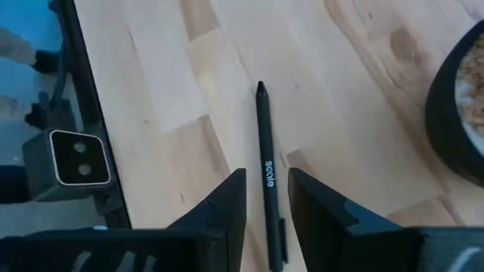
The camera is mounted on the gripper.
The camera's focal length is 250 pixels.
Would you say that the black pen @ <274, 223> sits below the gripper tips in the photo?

yes

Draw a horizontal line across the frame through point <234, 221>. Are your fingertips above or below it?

above

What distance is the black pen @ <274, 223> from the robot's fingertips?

74 mm

